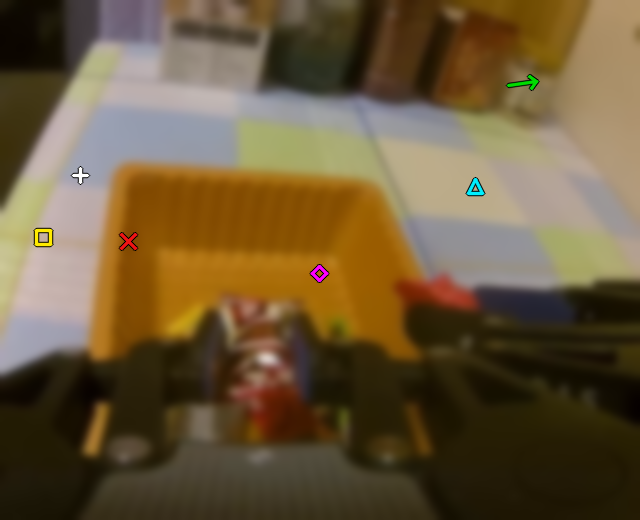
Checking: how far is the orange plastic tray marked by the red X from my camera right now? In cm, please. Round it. 27 cm
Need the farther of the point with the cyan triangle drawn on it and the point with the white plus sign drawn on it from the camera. the point with the cyan triangle drawn on it
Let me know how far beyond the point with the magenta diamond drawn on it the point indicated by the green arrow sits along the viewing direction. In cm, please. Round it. 28 cm
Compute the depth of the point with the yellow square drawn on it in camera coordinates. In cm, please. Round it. 31 cm
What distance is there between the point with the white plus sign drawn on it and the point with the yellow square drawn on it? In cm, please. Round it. 9 cm
